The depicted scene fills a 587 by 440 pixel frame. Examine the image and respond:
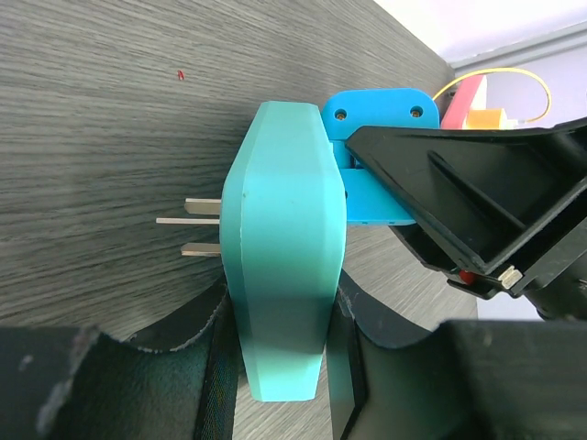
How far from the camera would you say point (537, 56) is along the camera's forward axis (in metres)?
0.565

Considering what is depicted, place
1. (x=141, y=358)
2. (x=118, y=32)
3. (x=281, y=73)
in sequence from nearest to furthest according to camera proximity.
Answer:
(x=141, y=358), (x=118, y=32), (x=281, y=73)

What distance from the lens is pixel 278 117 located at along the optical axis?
0.443 feet

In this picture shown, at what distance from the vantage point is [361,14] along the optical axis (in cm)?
32.5

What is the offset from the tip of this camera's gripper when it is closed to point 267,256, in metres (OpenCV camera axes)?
(-0.003, -0.010, -0.059)

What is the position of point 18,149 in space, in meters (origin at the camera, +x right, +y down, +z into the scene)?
(-0.088, -0.023, 0.114)

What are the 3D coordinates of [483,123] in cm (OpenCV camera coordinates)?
(25.3, -13.2, 47.7)

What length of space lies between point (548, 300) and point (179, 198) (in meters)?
0.178

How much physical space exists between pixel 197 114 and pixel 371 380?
0.484 ft

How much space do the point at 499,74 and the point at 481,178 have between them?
585 millimetres

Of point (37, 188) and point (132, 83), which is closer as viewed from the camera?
point (37, 188)

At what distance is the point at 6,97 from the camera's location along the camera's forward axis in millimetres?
113

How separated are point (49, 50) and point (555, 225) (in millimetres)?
203

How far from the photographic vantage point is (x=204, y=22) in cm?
17.8

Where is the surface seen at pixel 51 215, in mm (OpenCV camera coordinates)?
(-82, -2, 120)

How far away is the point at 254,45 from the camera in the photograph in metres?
0.207

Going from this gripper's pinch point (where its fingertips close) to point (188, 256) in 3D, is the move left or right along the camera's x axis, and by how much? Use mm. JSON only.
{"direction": "left", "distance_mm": 45}

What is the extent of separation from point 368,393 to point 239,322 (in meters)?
0.054

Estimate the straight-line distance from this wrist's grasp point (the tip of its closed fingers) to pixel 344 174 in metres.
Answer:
0.050

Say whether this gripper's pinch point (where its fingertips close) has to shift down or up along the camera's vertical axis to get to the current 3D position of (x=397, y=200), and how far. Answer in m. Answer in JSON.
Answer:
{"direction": "up", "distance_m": 0.028}

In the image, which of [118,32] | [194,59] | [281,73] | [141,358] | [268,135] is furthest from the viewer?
[281,73]

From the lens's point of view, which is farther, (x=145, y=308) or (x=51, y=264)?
(x=145, y=308)

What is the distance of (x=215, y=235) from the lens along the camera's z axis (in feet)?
0.575

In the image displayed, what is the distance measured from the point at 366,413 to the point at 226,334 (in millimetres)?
43

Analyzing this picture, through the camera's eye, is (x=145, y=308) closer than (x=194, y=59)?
Yes

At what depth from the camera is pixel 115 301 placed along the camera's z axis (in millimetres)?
135

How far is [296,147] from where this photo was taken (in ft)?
0.351
